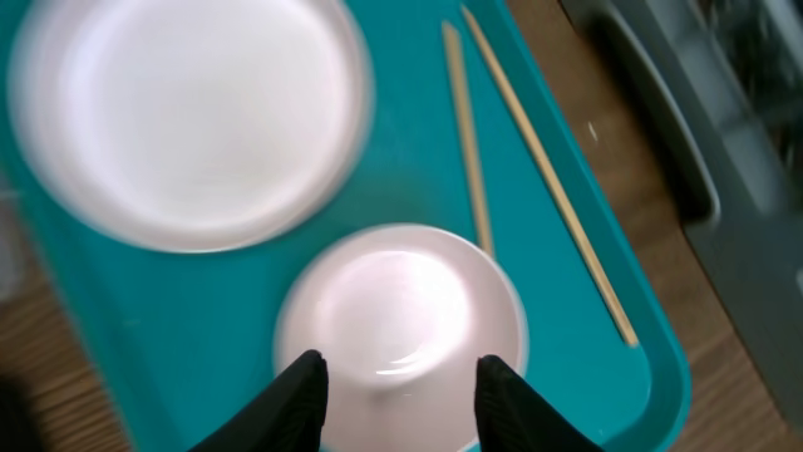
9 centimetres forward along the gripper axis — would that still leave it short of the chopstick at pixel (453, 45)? yes
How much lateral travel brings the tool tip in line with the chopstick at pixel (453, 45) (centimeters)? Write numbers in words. right three centimetres
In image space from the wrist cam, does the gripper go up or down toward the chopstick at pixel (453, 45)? up
